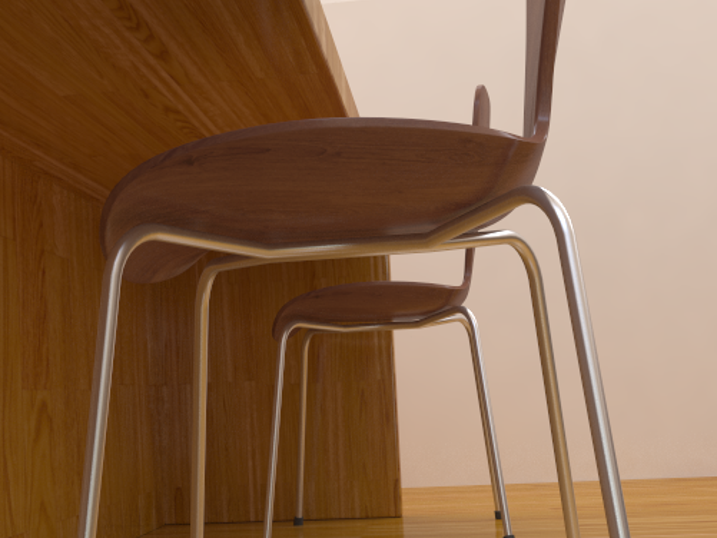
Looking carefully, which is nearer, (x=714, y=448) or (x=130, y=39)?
(x=130, y=39)

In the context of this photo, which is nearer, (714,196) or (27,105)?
(27,105)

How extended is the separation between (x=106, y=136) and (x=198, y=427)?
534 millimetres

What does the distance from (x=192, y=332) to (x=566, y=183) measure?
115 cm

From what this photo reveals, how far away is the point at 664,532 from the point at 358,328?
1.86 feet

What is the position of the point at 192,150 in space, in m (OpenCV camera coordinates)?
(-0.10, -0.07, 0.80)

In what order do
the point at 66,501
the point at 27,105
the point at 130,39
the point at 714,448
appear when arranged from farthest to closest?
the point at 714,448 > the point at 66,501 > the point at 27,105 > the point at 130,39

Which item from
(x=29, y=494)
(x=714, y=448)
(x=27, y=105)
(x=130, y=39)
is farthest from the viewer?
(x=714, y=448)

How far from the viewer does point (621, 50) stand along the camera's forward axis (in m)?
3.16

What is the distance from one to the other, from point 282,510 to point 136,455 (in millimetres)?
321

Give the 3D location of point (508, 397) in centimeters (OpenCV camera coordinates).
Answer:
(36, 31, 310)

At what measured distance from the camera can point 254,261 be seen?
1.01 metres

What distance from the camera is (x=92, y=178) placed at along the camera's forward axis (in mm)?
1806

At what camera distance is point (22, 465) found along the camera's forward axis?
1.60 metres

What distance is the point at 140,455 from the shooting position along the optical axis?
2223 mm

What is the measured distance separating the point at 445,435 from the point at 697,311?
660 mm

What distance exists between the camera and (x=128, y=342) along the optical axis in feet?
7.18

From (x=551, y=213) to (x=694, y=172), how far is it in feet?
7.90

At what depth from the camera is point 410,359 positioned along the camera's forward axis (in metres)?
3.13

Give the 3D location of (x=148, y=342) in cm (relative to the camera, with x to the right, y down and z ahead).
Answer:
(-39, 14, 234)

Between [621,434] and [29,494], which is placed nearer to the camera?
[29,494]

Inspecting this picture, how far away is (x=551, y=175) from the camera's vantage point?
10.3 feet

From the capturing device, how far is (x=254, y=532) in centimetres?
216
